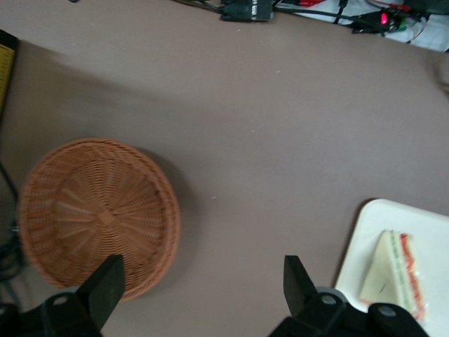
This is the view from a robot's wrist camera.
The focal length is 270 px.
Question: Should the TCP slide left or right to align with the tray at (354, 246)? Tell me briefly.
Answer: I'm going with right.

Question: How far forward is the tray at (354, 246), measured from the fingertips along where the gripper points? Tell me briefly.
Answer: Estimated 30.9 cm.

